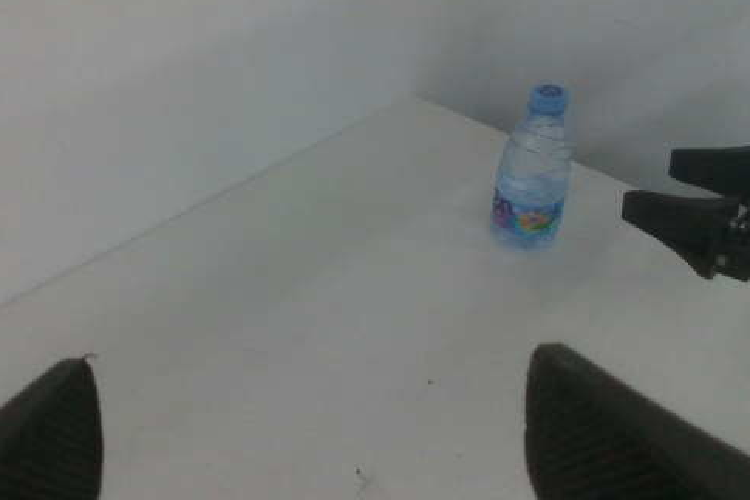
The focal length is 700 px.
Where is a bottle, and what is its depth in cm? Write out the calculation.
Pixel: (534, 166)
Endpoints: (500, 161), (569, 172)
Span in the image = sqrt((569 - 500)**2 + (172 - 161)**2) = 70 px
Actual span ~ 6.3 cm
Depth = focal length * actual span / span in the image = 700 * 6.3 / 70 = 63.0 cm
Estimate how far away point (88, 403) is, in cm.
11.0
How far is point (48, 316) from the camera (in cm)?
68.3
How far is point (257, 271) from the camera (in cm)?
71.4
